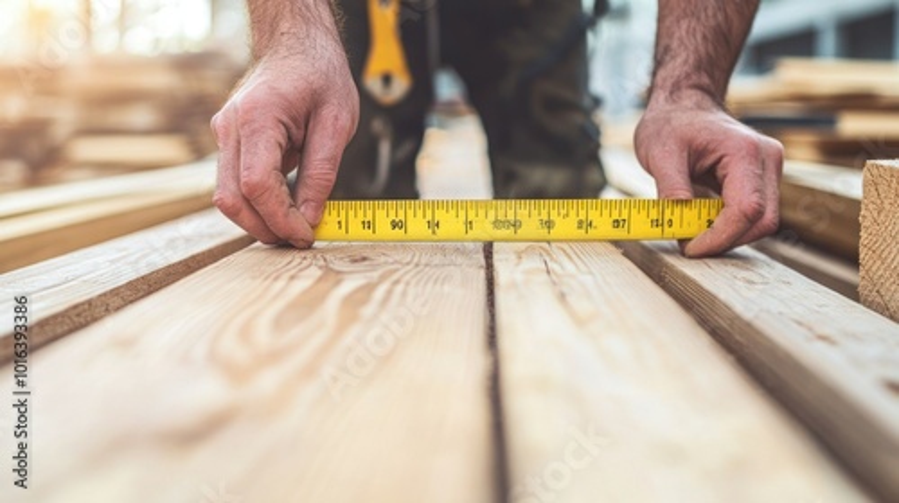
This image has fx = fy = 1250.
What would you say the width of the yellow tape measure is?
around 0.026 m
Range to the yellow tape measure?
around 0.825 m
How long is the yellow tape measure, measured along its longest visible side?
around 0.260 m
